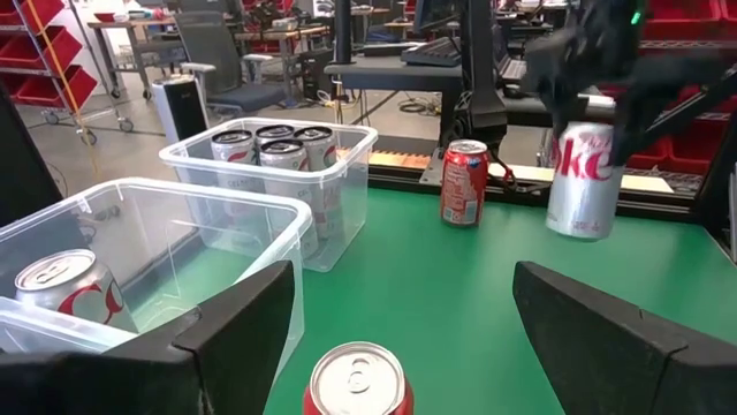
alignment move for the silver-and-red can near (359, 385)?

Left by 17 mm; down by 106 mm.

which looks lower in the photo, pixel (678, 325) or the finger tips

Pixel (678, 325).

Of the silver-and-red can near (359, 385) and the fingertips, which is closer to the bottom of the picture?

The silver-and-red can near (359, 385).

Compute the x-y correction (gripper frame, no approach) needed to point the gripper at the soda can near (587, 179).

Right by 214 mm; down by 45 mm.

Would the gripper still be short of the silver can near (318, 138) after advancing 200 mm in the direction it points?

Yes.

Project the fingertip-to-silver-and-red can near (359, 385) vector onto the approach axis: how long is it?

Approx. 64 mm.

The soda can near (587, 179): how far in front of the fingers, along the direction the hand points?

Approx. 279 mm.

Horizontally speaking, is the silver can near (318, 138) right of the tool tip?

No.

